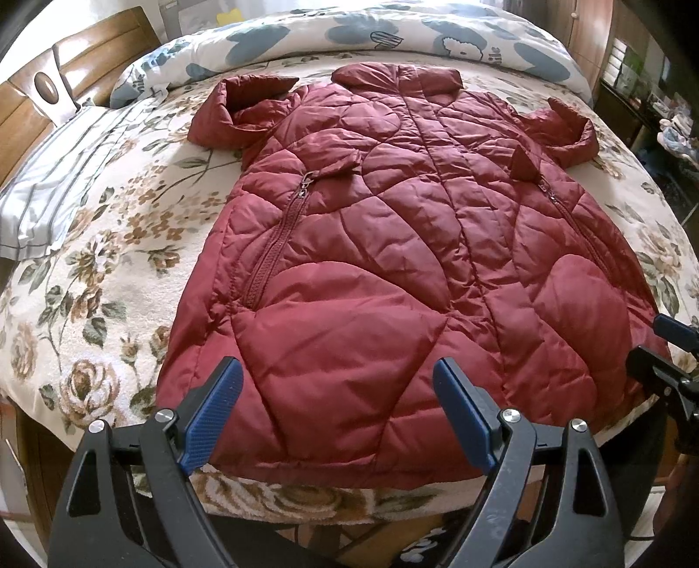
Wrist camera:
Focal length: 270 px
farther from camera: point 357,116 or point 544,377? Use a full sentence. Between point 357,116 and point 544,377, the greater distance from the camera belongs to point 357,116.
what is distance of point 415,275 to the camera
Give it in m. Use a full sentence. Point 415,275 has a depth from the camera of 0.201 meters.
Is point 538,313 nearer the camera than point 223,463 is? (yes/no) No
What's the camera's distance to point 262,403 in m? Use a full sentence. Point 262,403 appears at a camera distance of 0.147 meters.
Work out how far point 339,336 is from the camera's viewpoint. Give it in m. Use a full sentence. As far as I can tell, point 339,336 is 0.165 meters from the camera.
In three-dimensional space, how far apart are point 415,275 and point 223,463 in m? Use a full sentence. The vector from point 415,275 to point 223,463 has a length of 0.193 meters.
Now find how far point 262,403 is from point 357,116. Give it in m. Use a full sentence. Point 357,116 and point 262,403 sit about 0.365 meters from each other.
